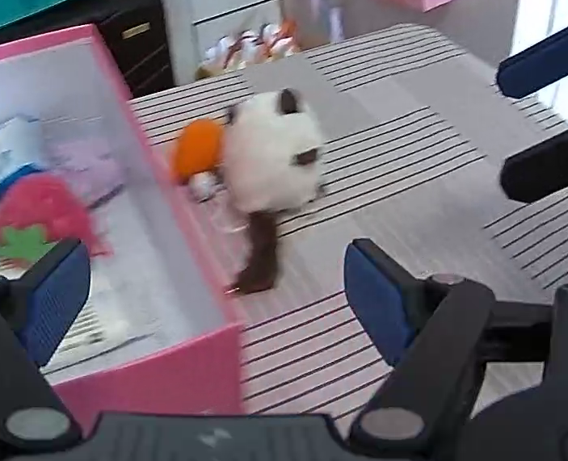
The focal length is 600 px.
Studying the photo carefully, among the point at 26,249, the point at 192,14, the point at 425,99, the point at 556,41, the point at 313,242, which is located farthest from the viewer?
the point at 192,14

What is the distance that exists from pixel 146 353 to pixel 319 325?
0.334ft

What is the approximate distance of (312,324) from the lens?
0.359m

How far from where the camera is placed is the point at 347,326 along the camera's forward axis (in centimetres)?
35.8

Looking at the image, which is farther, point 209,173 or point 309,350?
point 209,173

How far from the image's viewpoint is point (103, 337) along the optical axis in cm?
32.3

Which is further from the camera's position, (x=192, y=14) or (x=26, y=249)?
(x=192, y=14)

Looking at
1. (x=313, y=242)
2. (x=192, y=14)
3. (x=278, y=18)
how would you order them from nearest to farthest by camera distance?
(x=313, y=242), (x=192, y=14), (x=278, y=18)

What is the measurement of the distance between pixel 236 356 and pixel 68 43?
0.283 meters

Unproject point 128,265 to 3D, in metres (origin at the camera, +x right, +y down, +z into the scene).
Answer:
(-0.099, 0.024, 0.382)

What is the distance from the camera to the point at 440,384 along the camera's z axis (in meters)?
0.075

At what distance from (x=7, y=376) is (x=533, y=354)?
83 mm

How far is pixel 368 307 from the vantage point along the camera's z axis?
0.430 feet

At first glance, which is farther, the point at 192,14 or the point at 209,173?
the point at 192,14

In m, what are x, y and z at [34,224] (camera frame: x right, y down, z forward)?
(-0.143, 0.000, 0.329)

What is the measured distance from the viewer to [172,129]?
496 mm

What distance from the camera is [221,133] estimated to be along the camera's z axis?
17.00 inches

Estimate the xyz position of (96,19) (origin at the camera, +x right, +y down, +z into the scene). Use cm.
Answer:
(-32.3, -36.0, 96.1)

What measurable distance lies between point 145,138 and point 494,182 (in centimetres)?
27.0

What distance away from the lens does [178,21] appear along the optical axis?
1307 millimetres

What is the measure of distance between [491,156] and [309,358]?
0.234m

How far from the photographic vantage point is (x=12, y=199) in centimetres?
33.3

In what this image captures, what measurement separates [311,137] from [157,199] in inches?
4.90
